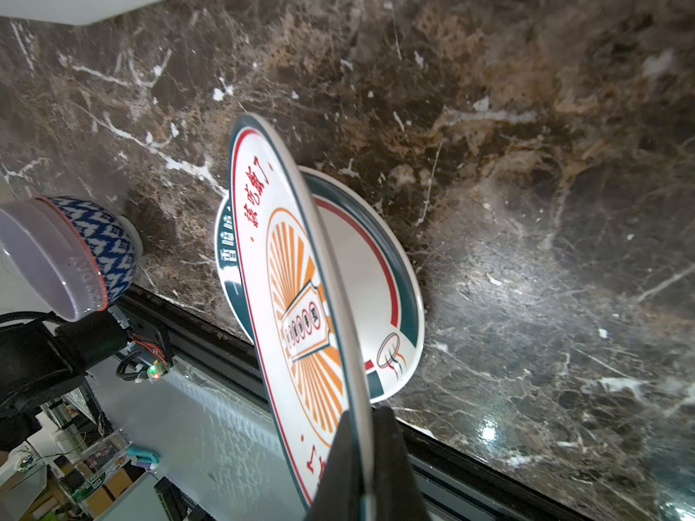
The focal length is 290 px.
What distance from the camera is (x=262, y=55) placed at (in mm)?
183

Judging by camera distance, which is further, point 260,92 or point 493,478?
point 493,478

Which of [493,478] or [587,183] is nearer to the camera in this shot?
[587,183]

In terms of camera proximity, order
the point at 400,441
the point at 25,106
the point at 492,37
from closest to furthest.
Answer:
the point at 400,441
the point at 492,37
the point at 25,106

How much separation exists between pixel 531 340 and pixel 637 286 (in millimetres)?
56

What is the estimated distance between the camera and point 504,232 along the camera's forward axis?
148 mm

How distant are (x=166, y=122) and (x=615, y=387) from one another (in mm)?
355

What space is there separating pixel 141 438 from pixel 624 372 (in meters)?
0.852

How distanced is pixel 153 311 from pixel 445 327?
38.5 centimetres

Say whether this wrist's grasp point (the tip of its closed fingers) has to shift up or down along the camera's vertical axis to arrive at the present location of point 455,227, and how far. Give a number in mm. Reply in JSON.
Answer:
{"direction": "up", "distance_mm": 67}

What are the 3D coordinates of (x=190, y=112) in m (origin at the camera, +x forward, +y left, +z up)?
(0.233, 0.119, 0.107)

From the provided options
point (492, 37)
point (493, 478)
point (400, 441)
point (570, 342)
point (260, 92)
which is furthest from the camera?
point (493, 478)

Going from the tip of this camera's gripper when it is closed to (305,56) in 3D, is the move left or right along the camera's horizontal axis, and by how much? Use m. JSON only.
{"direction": "left", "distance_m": 0.030}

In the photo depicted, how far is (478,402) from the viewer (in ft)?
0.642

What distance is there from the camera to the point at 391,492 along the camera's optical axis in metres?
0.061

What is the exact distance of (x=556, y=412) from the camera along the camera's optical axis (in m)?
0.170

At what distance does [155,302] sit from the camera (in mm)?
410

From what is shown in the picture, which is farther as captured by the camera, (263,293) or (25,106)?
(25,106)

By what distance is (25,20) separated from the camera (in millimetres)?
297

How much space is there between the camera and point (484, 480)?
22.2 centimetres

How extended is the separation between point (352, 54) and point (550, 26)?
92 mm

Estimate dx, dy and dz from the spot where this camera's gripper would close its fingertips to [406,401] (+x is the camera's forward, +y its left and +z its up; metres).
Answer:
(0.136, -0.042, -0.055)

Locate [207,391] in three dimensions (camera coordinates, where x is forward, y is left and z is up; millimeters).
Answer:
(402, 183, -162)

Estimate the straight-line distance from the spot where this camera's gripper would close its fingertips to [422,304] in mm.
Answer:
93

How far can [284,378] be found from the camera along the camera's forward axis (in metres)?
0.189

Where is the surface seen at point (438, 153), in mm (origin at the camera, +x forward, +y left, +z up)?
(151, -49, 53)

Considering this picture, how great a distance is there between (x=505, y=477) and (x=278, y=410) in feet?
0.574
